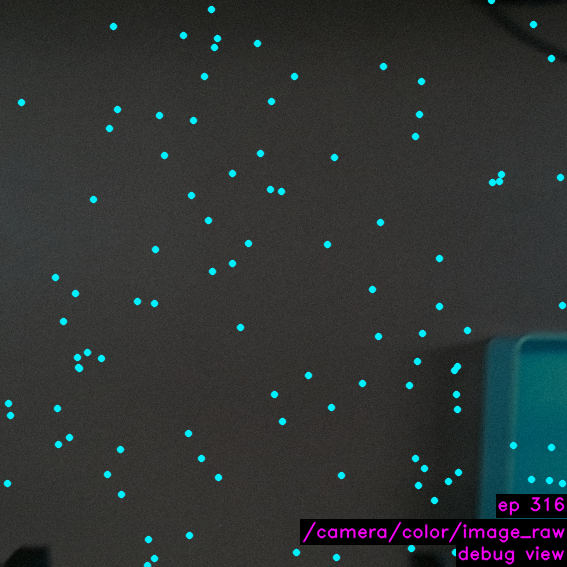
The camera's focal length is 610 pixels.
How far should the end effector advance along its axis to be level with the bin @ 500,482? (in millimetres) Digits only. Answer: 344
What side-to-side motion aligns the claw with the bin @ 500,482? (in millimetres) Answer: 206 right
